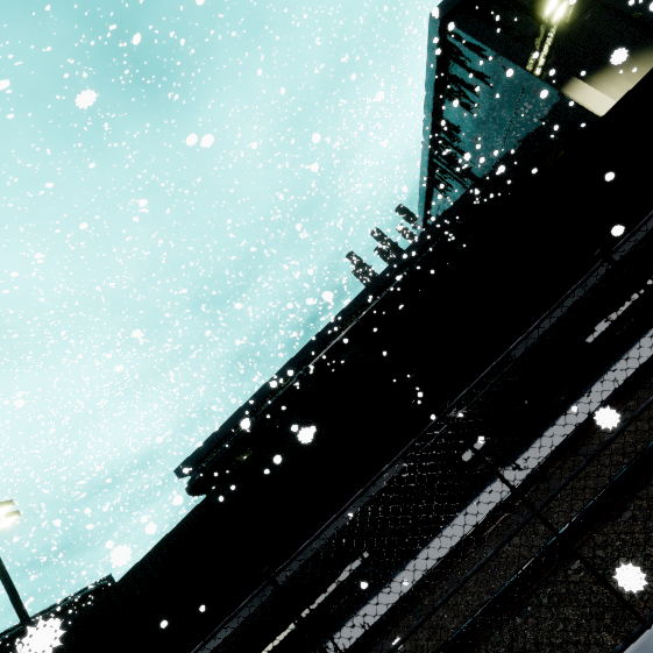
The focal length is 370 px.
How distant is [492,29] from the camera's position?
1893cm

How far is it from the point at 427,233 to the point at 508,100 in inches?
355

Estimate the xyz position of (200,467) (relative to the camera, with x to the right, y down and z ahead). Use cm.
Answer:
(-883, 995, 2606)

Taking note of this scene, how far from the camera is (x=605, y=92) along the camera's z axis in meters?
17.5

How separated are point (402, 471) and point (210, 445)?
868 inches

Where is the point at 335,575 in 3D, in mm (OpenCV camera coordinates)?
(194, 5434, 7951)

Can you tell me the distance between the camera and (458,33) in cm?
1962

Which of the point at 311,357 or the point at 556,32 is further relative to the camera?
the point at 311,357

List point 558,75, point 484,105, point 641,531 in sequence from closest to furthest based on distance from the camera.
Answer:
1. point 641,531
2. point 558,75
3. point 484,105

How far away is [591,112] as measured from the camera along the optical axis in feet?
55.7

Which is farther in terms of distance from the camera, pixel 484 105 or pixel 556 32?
pixel 484 105

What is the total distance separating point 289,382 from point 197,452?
825 cm

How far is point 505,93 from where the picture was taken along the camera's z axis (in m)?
20.6

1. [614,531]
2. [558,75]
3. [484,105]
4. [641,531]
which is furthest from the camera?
[484,105]

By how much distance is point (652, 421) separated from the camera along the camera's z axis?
479 cm

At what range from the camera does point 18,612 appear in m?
12.6

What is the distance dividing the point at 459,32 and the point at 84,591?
6918cm

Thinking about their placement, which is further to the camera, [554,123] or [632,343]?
[554,123]

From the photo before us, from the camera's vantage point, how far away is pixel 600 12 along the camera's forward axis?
1849cm

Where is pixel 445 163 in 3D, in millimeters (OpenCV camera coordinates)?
(9142, -12494, 28889)

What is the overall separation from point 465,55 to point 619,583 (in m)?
25.8

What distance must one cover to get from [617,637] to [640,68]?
24013mm

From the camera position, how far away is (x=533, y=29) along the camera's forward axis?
19028mm
